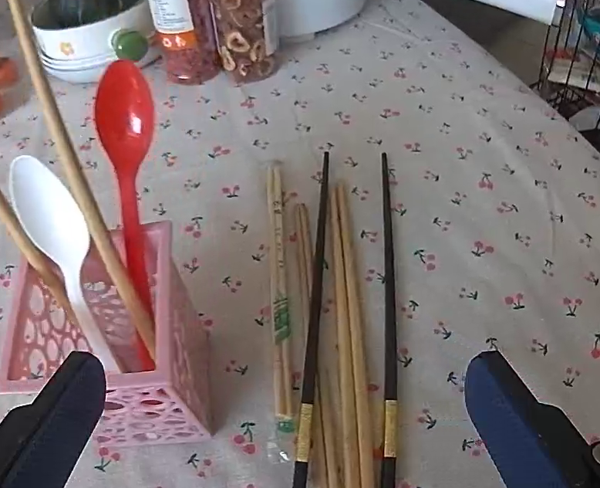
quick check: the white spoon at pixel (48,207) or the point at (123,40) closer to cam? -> white spoon at pixel (48,207)
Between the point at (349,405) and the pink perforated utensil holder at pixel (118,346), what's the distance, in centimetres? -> 12.6
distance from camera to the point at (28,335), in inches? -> 7.3
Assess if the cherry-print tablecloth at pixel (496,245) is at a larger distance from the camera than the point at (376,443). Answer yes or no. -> yes
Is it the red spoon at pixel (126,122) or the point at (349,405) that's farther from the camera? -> point at (349,405)
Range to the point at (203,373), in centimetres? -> 25.3
